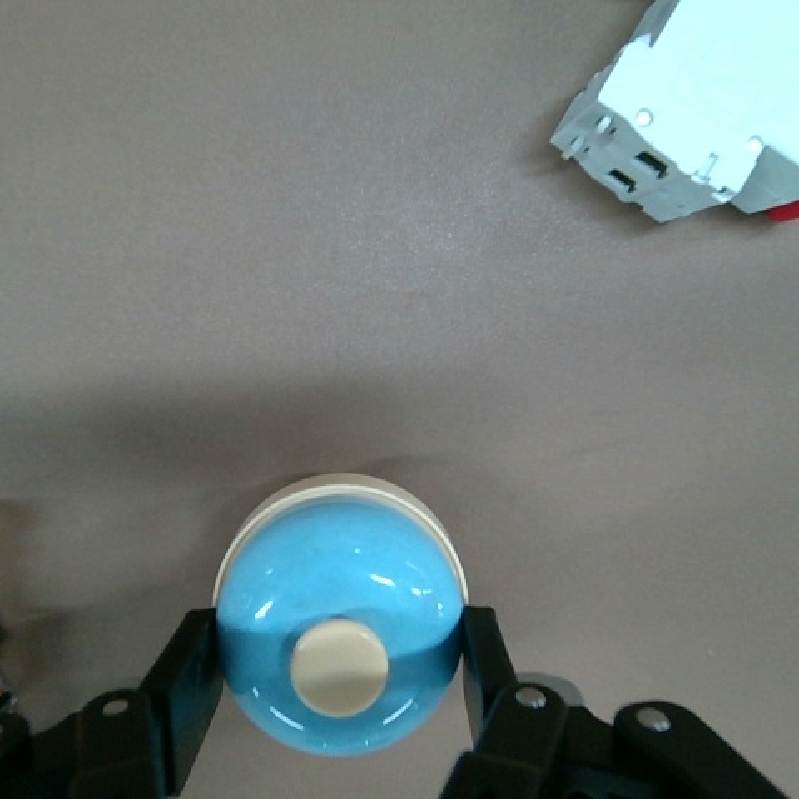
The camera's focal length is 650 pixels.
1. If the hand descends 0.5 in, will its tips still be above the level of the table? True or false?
True
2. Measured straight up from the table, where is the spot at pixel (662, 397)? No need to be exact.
Around 0 in
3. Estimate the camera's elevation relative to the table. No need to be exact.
Around 7 in
